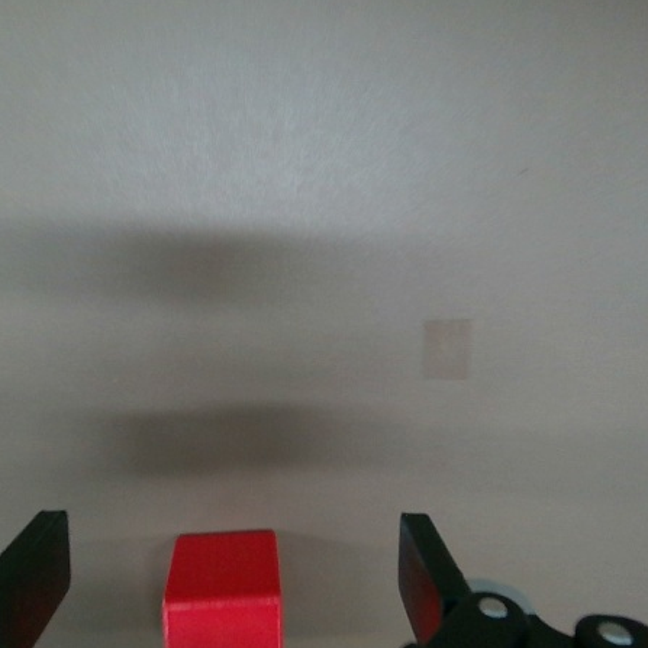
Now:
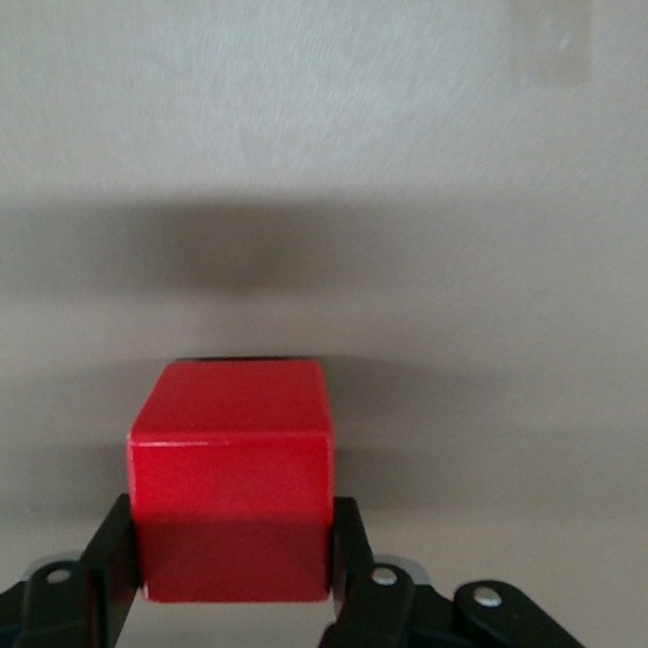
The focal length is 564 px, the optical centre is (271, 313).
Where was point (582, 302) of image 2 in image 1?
[456, 505]
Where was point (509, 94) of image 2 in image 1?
[419, 381]
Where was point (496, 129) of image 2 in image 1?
[410, 400]
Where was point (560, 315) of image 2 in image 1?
[442, 512]
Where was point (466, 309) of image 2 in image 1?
[383, 504]
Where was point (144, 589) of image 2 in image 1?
on the gripper
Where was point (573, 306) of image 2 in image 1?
[450, 508]
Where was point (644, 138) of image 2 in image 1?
[498, 413]
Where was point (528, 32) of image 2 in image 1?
[432, 348]
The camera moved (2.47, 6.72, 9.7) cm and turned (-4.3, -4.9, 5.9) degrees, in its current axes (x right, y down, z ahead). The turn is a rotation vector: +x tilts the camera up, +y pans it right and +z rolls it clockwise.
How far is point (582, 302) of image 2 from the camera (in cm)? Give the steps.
Same point in image 1: (456, 505)
Lens distortion: small
Without the rotation = (456, 505) rotated by (4.3, 4.9, -5.9) degrees = (523, 442)
Shift in y = 442 - 302 = 140 px
Pixels from centre = 442 - 313 = 129 px
Depth = (focal length · move down - pixels from centre · move ahead) / shift = (564 · 6.72 - 129 · 9.7) / 140 = (3790.08 - 1251.3) / 140 = 2538.78 / 140 = 18.1 cm
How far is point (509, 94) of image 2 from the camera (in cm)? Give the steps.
Same point in image 1: (419, 381)
Lens distortion: small
Without the rotation = (419, 381) rotated by (4.3, 4.9, -5.9) degrees = (475, 321)
Shift in y = 321 - 94 = 227 px
Pixels from centre = 321 - 313 = 8 px
Depth = (focal length · move down - pixels from centre · move ahead) / shift = (564 · 6.72 - 8 · 9.7) / 227 = (3790.08 - 77.6) / 227 = 3712.48 / 227 = 16.4 cm
